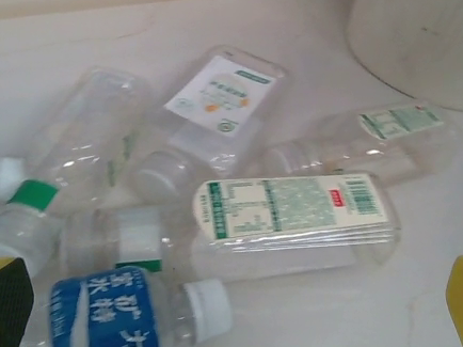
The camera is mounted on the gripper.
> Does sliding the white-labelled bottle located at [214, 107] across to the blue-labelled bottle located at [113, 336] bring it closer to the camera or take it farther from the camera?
closer
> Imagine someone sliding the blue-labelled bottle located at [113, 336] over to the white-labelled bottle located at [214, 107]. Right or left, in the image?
right
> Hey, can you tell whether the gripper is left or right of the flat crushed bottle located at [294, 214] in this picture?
left
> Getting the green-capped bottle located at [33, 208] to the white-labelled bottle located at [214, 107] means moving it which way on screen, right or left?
right
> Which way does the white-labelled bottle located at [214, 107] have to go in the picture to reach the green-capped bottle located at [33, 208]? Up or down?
down
